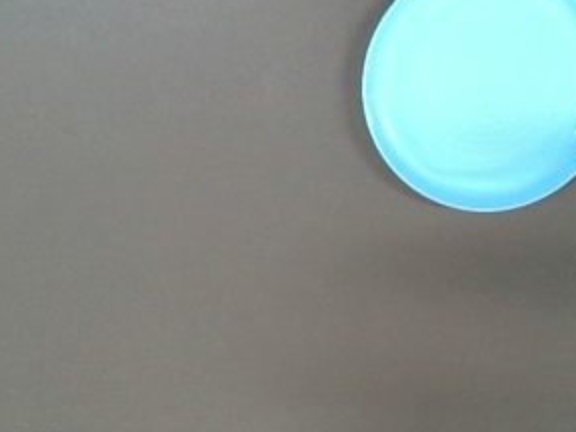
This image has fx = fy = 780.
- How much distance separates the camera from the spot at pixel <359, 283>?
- The camera is 61.2 centimeters from the spot at pixel <359, 283>.
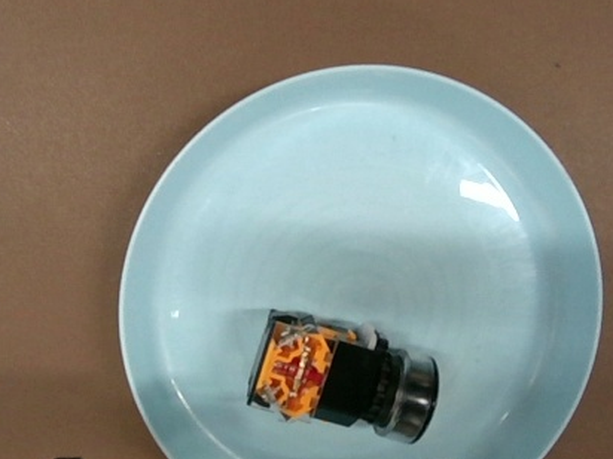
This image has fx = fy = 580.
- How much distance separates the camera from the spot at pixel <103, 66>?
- The camera is 22.0 centimeters from the spot at pixel <103, 66>.
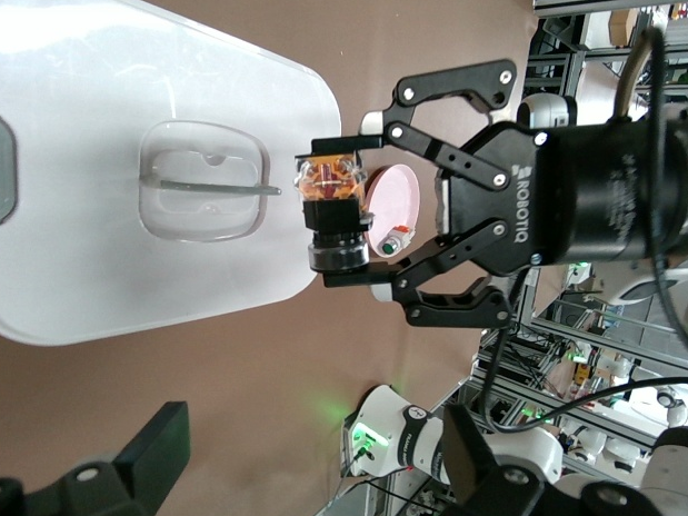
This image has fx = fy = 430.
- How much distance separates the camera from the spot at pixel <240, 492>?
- The camera is 70.4 centimeters from the spot at pixel <240, 492>.
